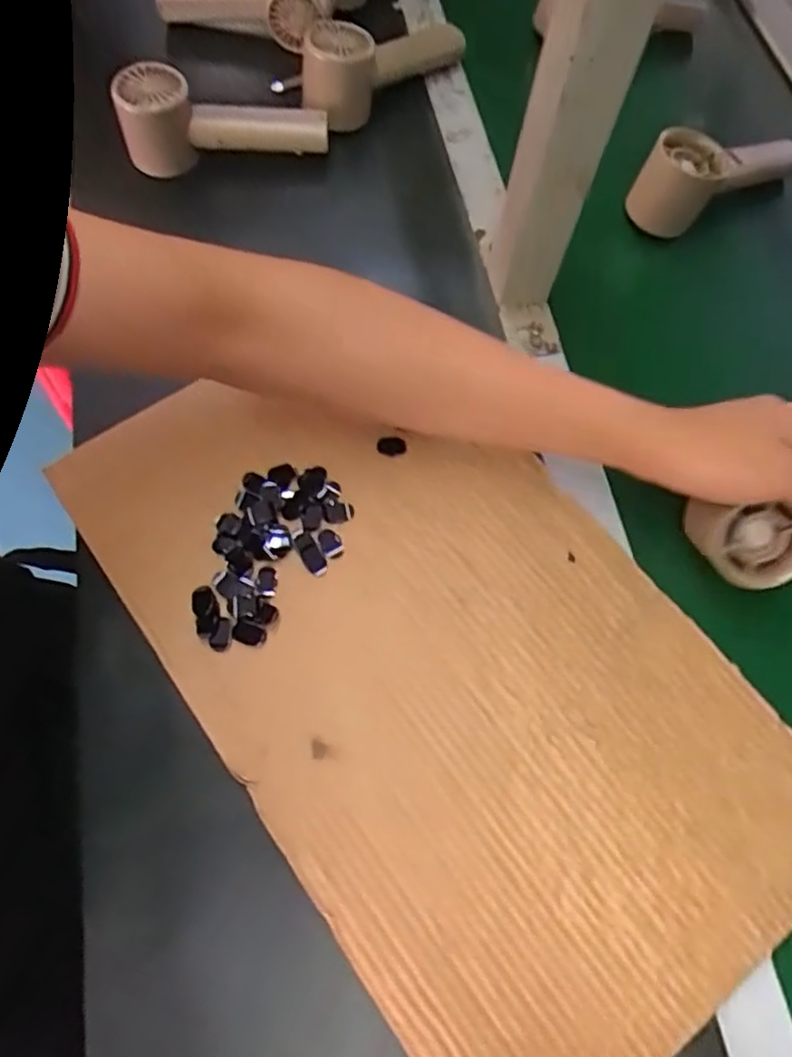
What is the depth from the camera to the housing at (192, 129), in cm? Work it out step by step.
Opposite edges: (124, 144), (324, 112)
Actual size across the line of sight ≈ 16.5 cm
Size in pixels = sqrt((324 - 124)^2 + (144 - 112)^2) = 203 px
Focal length ≈ 690 px
Depth = focal length * actual size / size in pixels = 690 * 16.5 / 203 = 56.1 cm
